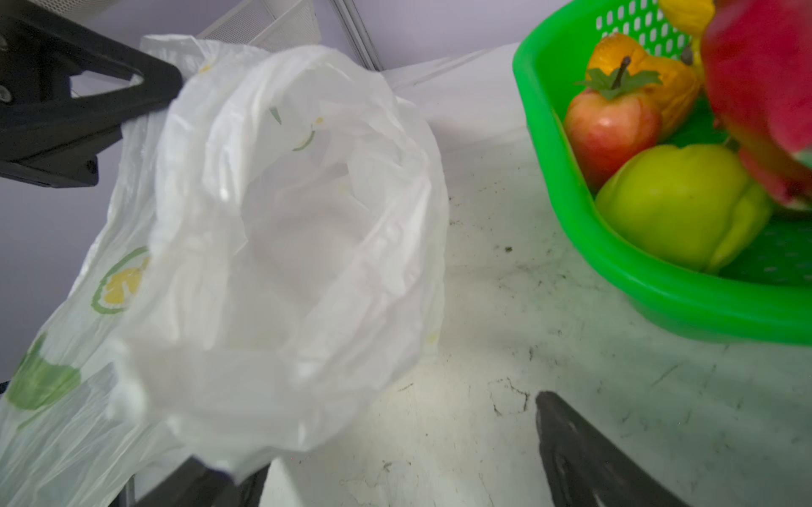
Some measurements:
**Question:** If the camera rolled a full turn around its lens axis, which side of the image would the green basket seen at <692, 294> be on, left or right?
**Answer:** right

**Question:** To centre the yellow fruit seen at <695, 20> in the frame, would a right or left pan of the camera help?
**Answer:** right

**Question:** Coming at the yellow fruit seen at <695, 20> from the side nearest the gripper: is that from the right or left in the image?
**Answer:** left

